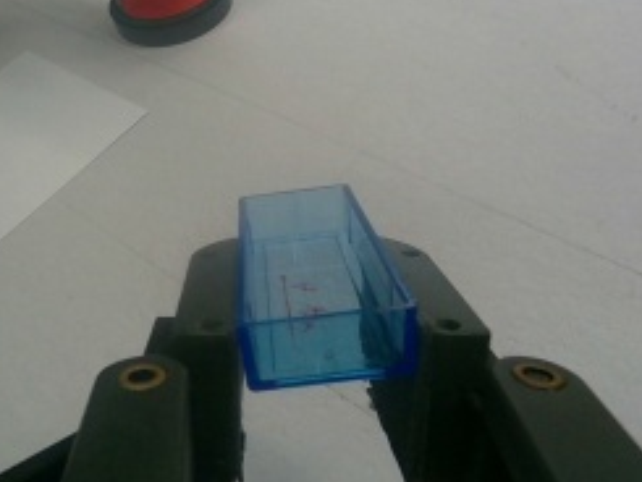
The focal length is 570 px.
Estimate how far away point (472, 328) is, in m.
0.07
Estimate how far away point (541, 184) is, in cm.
21.4
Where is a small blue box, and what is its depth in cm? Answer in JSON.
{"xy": [328, 331], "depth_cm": 7.9}
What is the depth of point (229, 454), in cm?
7.8
